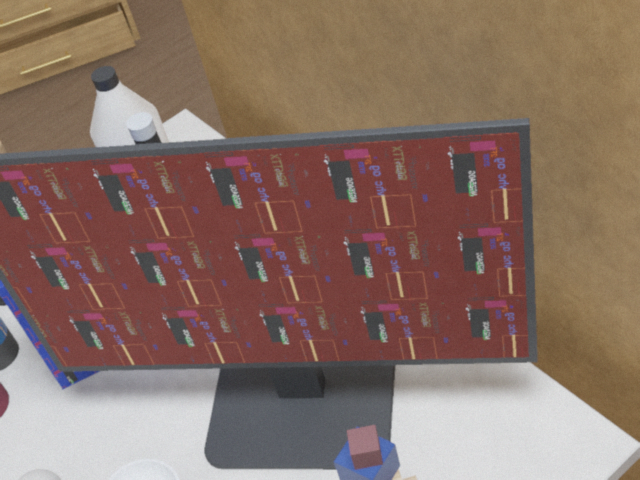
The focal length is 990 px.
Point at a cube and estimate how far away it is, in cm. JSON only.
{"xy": [364, 447], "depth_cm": 92.5}
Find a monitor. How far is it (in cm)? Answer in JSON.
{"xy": [279, 269], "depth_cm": 99.4}
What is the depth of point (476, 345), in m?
1.056
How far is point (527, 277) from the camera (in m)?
0.966
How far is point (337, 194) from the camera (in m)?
0.905
